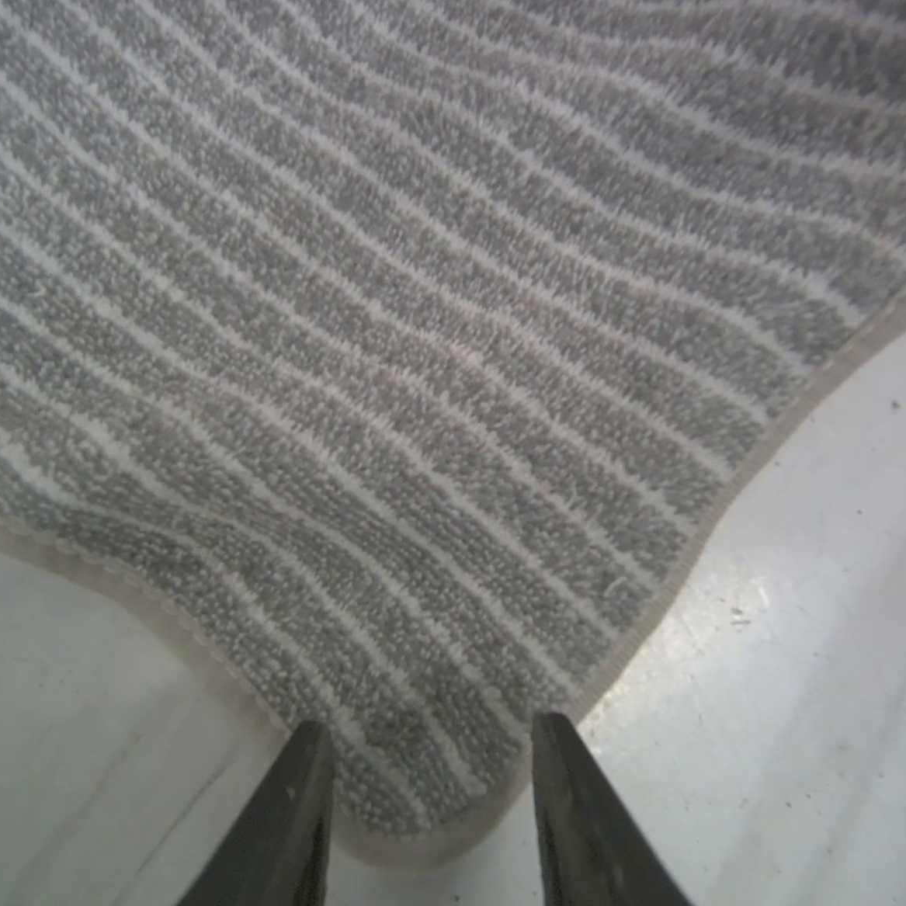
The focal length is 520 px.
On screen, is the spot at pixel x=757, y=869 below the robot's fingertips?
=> yes
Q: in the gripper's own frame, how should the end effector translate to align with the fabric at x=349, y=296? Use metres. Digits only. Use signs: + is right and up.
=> -0.011, 0.062
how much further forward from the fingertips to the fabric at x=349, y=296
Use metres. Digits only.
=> 0.055
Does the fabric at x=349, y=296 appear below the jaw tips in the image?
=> no
